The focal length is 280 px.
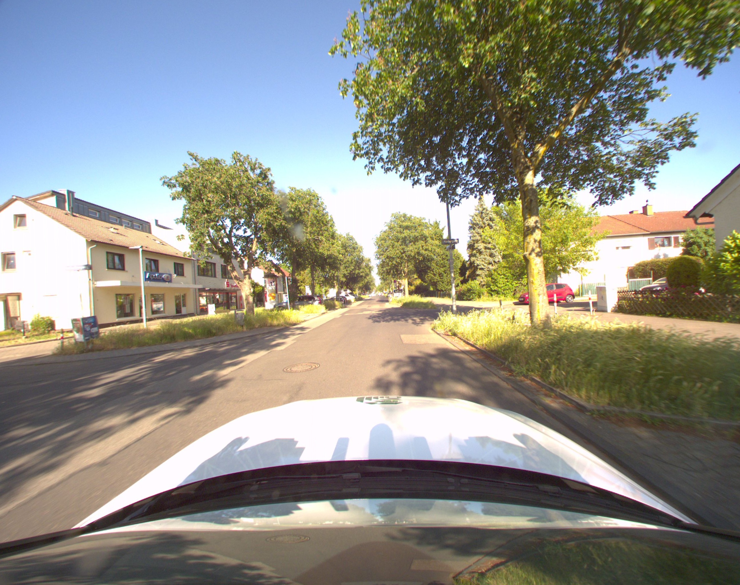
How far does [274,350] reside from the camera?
26.7 feet

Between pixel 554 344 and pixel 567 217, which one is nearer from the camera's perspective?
pixel 554 344

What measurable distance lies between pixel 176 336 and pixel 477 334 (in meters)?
11.7

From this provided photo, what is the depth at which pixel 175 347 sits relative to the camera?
1017 centimetres

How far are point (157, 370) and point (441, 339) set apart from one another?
7655 millimetres

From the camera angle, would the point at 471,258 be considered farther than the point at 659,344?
Yes

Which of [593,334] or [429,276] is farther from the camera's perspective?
[429,276]

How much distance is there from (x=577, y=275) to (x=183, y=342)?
33045mm

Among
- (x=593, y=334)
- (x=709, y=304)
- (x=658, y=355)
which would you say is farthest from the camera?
(x=709, y=304)

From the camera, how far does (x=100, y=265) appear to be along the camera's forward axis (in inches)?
781

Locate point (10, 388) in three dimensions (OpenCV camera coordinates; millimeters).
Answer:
(-7712, 2040, 5856)

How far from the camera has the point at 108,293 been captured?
2032 cm

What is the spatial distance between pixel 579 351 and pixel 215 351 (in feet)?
30.6

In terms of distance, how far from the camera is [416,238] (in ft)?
113

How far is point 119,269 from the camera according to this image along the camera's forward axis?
21.5 meters

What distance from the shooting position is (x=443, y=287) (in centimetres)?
4261

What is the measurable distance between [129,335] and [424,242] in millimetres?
29795

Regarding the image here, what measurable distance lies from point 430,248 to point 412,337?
26439 millimetres

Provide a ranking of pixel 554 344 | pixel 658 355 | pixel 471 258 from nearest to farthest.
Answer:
1. pixel 658 355
2. pixel 554 344
3. pixel 471 258

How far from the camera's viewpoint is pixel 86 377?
20.9ft

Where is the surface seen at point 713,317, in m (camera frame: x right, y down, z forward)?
(9.23, 0.71, 7.56)

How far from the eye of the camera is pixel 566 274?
2806cm

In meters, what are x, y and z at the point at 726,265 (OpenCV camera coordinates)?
(9.20, -0.65, 7.24)
